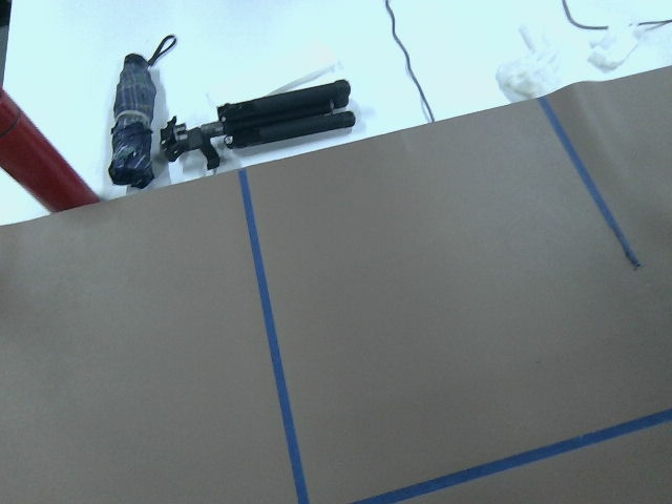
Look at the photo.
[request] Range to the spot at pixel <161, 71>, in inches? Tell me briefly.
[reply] Estimated at 32.3 inches.
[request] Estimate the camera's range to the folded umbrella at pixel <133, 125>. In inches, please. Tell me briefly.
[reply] The camera is 28.0 inches from the folded umbrella at pixel <133, 125>.
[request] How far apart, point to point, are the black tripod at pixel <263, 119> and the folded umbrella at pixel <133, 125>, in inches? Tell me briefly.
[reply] Roughly 7.4 inches in a straight line.
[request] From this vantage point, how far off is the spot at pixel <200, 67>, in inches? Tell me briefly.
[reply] The depth is 32.3 inches.
